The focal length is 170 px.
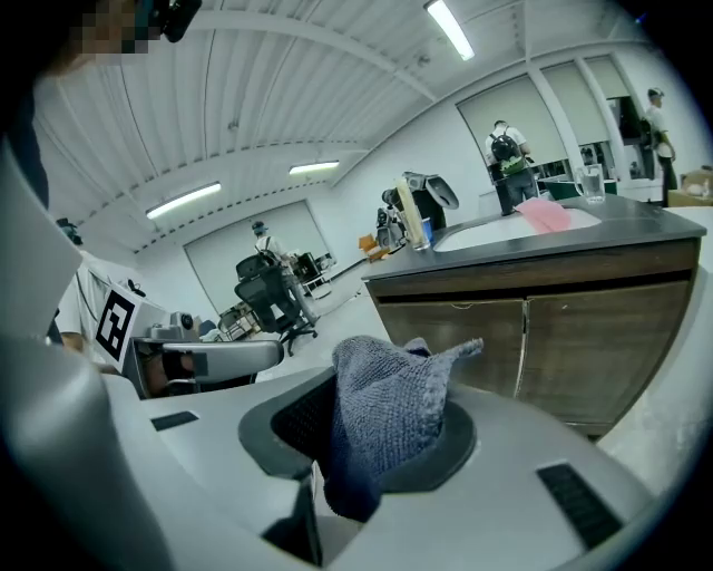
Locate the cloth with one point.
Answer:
(383, 415)

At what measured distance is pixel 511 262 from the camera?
22.6cm

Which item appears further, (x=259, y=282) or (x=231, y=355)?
(x=259, y=282)

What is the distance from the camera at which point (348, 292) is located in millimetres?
3096

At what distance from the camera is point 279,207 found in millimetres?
4201

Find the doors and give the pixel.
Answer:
(557, 341)

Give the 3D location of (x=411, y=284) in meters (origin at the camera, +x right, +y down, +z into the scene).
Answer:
(0.129, -0.001, 0.396)

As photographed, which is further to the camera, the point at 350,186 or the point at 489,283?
the point at 350,186

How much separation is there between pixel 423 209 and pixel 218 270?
4.42 m

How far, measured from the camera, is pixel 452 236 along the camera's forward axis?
533 millimetres

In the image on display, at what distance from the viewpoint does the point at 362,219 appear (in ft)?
16.02

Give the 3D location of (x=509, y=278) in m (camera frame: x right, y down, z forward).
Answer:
(0.266, -0.012, 0.239)

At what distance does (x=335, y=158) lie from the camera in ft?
11.84

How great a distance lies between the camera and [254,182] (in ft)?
9.81

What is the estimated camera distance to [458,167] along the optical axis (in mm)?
2648

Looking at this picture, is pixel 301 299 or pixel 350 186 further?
pixel 350 186

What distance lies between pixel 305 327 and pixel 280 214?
3485 millimetres

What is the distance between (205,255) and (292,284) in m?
3.03

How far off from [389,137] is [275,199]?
327.3 cm
